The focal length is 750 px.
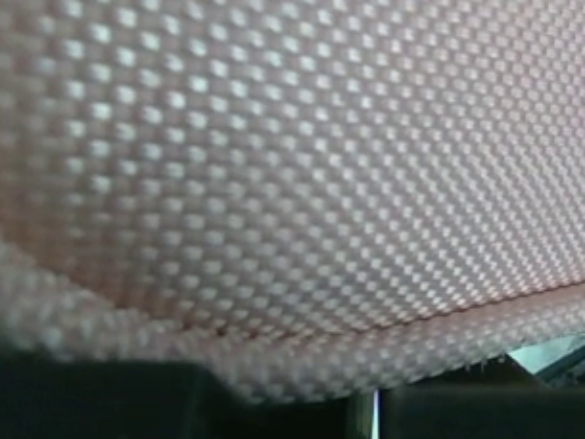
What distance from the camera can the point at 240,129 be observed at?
0.220ft

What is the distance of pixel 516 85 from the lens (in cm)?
8.1

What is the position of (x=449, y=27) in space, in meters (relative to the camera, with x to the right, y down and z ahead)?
(0.016, -0.020, 0.075)

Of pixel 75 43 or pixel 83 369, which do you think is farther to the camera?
pixel 75 43

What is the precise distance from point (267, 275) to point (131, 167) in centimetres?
1.7

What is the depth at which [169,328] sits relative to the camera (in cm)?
7.3

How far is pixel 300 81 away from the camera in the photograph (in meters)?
0.068

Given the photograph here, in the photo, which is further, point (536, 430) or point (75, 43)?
point (75, 43)

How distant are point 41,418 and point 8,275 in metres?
0.032

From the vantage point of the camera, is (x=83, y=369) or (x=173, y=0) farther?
(x=173, y=0)

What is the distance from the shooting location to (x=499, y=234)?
8.6cm

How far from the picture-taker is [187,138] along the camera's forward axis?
0.216ft

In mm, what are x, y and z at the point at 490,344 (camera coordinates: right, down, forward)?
(22, 14, 82)

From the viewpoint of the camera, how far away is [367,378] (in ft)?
0.250

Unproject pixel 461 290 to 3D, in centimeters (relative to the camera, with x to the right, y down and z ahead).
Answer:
(1.9, 0.8, 8.6)

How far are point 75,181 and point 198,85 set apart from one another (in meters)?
0.013

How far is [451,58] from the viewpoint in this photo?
76 millimetres

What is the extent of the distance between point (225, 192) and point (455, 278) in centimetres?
3.1

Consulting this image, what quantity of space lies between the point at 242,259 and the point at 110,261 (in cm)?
1.1

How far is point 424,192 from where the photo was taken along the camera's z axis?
7.8 centimetres
